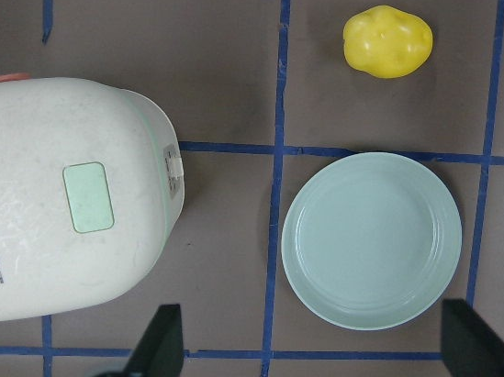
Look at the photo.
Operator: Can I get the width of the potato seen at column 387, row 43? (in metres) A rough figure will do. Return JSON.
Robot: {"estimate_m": 0.09}
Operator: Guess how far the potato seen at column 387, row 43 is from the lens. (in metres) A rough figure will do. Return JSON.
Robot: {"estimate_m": 0.42}
